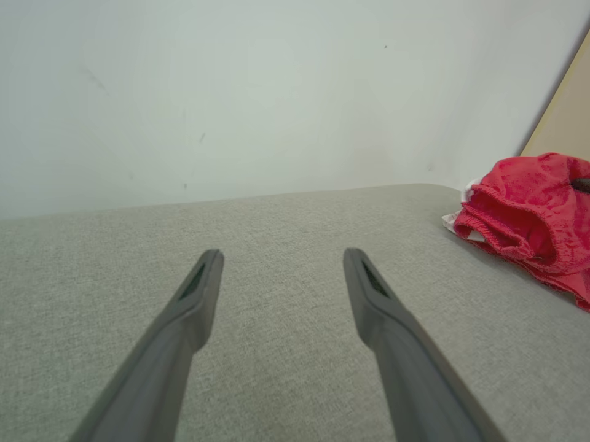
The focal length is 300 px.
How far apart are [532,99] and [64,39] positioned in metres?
1.38

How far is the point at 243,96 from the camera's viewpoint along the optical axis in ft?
1.79

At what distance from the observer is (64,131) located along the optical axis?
41.5 cm

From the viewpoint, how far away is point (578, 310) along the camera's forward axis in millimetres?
283

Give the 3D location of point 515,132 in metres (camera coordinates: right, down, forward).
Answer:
(0.817, -0.330, 1.163)

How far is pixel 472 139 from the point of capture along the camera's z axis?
3.373ft

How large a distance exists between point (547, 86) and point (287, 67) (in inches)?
43.25

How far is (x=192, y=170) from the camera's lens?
0.55 m

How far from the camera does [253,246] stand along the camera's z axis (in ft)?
0.83

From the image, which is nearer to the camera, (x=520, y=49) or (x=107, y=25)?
(x=107, y=25)

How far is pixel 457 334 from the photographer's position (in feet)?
0.69

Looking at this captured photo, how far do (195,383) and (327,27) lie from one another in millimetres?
634

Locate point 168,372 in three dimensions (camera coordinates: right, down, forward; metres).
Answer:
(-0.027, 0.033, 0.062)

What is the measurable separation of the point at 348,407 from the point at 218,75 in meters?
0.52

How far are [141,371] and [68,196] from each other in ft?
1.70

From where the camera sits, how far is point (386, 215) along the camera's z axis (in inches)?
15.21

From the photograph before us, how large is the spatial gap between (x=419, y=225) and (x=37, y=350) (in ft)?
1.23

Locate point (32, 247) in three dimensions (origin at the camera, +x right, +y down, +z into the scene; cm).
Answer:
(-18.4, 1.8, 19.6)

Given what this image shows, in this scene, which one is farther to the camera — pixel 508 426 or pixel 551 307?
pixel 551 307

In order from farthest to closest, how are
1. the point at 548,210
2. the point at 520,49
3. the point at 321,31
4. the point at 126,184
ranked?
the point at 520,49
the point at 321,31
the point at 126,184
the point at 548,210

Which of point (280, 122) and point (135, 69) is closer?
point (135, 69)

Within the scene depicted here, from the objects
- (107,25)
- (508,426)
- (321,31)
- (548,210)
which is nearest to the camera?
(508,426)

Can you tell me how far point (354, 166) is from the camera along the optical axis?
794mm
